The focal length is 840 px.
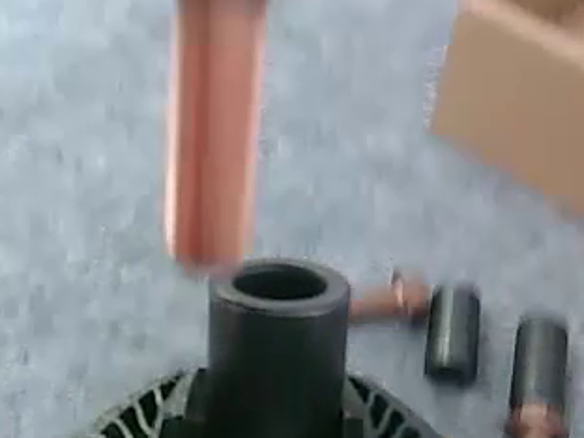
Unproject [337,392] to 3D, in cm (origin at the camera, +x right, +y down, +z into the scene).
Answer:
(0.7, 2.6, 12.4)

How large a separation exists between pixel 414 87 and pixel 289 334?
0.300 meters

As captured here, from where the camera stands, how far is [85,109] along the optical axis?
1.220 feet

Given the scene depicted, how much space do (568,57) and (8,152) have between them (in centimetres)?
22.3

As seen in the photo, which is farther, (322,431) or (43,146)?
(43,146)

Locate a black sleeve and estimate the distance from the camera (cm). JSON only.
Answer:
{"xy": [276, 392], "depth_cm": 11.8}

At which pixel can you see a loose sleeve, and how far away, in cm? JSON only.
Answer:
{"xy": [453, 332], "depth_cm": 28.5}

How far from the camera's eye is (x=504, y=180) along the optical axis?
1.181 ft

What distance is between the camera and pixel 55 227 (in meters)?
0.325

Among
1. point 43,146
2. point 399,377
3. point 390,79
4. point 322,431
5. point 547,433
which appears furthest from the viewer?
point 390,79

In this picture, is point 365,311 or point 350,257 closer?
point 365,311

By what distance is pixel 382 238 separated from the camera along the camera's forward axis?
0.333 meters

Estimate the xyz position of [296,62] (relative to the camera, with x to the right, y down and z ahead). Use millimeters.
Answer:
(2, -74, 405)

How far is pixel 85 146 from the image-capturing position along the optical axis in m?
0.356

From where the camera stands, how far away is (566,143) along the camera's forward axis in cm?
33.3

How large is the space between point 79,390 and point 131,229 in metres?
0.072

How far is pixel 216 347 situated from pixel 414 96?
29.2 cm

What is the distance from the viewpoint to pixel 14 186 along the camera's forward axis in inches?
13.33

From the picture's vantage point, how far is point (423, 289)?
29.8 centimetres
